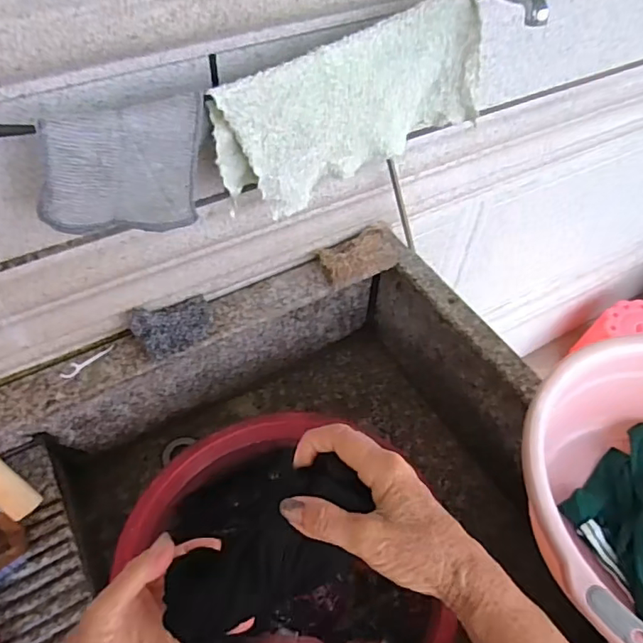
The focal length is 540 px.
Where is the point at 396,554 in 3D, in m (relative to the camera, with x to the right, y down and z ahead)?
(0.041, 0.129, 0.291)

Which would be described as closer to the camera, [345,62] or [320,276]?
[345,62]

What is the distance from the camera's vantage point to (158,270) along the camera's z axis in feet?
2.063

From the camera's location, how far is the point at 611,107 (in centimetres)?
88.7

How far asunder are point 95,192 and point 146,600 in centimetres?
32.5

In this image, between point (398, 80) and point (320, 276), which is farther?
point (320, 276)

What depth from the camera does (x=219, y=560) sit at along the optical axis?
0.605 m

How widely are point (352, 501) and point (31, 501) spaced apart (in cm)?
25.0

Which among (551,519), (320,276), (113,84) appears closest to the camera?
(551,519)

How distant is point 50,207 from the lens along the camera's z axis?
0.455m

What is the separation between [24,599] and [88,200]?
0.417 meters

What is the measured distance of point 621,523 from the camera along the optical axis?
0.506 meters

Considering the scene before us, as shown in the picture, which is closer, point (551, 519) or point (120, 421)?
point (551, 519)

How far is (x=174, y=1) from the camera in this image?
446mm

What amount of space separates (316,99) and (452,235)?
0.465 meters

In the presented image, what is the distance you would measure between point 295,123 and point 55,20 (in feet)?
0.674

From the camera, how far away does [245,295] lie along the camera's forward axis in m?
0.726

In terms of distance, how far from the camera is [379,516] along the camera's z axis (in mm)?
304

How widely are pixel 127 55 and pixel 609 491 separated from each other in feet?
1.954

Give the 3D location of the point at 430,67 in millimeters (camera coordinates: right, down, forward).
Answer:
(111, -255, 565)

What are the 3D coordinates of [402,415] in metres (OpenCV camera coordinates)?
(0.129, 0.151, 0.849)

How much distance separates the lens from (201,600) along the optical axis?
1.917ft

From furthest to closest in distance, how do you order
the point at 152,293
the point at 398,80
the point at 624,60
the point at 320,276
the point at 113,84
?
1. the point at 624,60
2. the point at 320,276
3. the point at 152,293
4. the point at 398,80
5. the point at 113,84
